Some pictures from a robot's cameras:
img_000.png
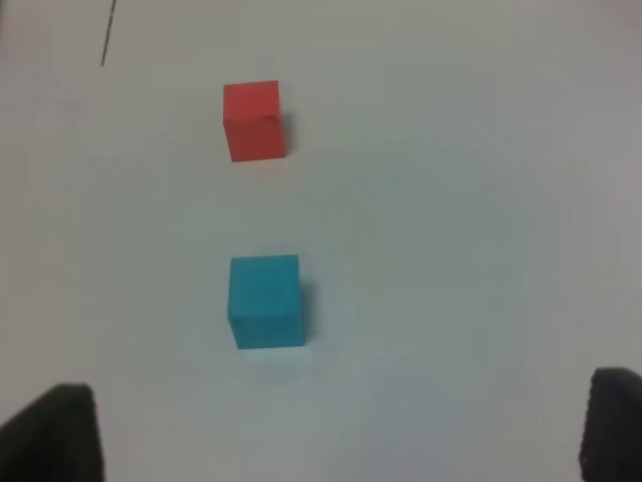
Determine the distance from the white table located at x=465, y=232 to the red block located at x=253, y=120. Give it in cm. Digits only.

16.0

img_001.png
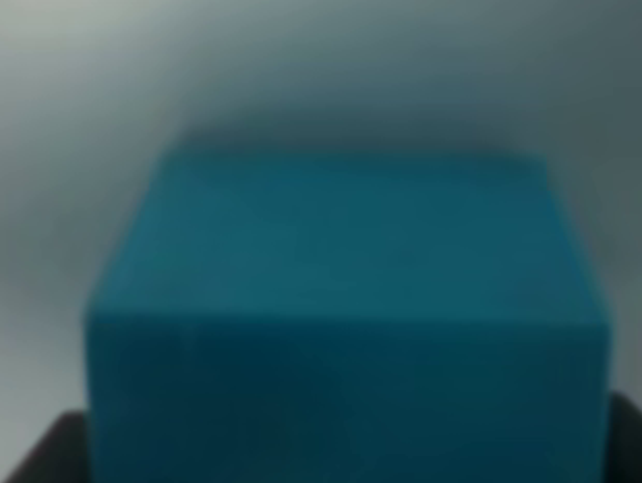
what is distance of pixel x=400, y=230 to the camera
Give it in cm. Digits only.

11.4

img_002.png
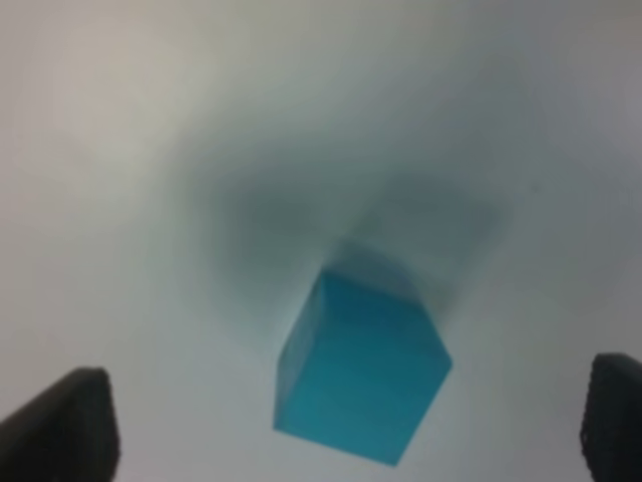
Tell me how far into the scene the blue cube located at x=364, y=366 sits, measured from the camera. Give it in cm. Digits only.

16.1

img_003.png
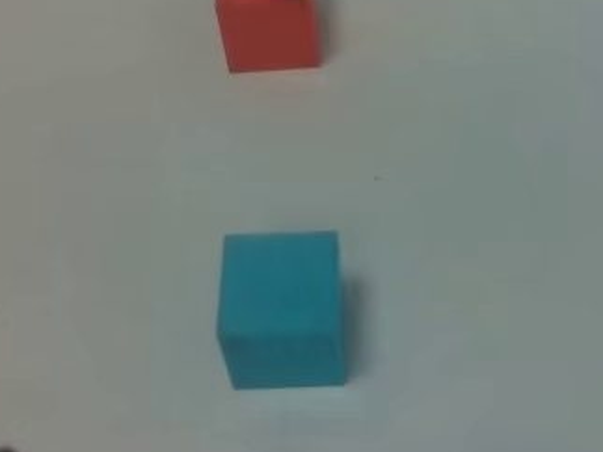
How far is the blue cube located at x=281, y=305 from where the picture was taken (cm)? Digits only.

36.7

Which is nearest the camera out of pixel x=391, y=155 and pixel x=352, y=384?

pixel x=352, y=384

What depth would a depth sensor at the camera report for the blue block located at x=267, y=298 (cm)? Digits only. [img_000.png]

36.6

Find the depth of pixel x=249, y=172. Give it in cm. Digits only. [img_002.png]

17.9

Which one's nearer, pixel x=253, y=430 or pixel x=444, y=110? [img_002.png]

pixel x=444, y=110

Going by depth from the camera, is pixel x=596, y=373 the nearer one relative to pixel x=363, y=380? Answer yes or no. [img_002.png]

yes

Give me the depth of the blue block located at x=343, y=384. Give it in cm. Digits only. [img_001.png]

10.1

